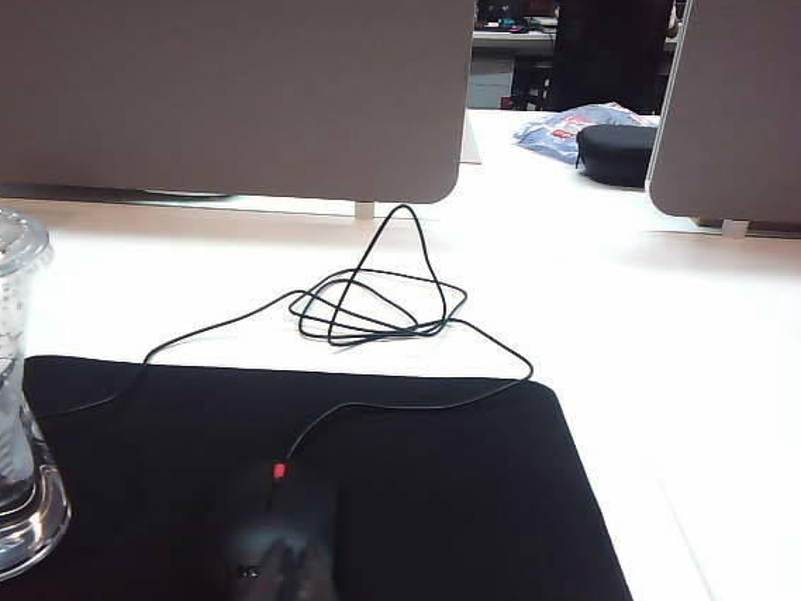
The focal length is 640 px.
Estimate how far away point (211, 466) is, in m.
0.344
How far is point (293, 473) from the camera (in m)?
0.310
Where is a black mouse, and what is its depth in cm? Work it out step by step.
Position in the image: (273, 500)
Endpoints: (202, 527), (334, 527)
Size in pixels = 334 - 202 = 132 px
Actual size ~ 5.7 cm
Depth = focal length * actual size / size in pixels = 640 * 5.7 / 132 = 27.6 cm
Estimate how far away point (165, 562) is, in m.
0.287
